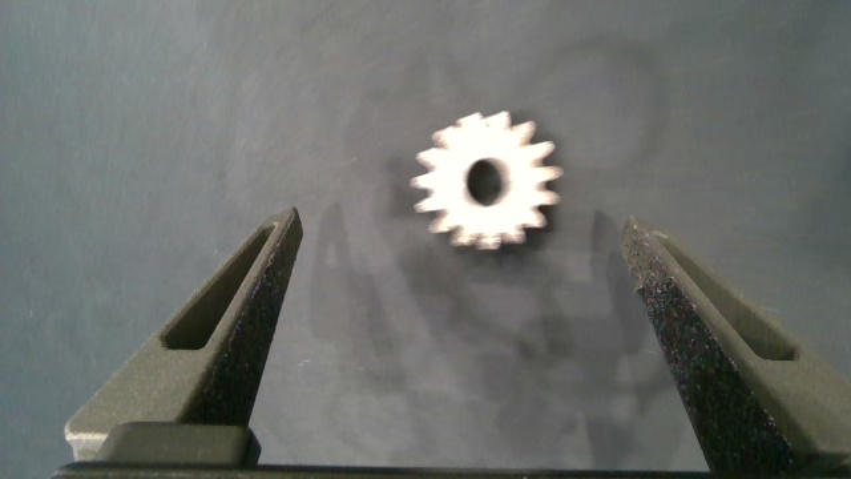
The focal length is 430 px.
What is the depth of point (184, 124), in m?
0.169
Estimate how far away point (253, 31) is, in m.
0.161
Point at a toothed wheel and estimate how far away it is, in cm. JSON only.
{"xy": [483, 155], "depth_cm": 15.1}
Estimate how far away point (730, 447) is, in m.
0.078
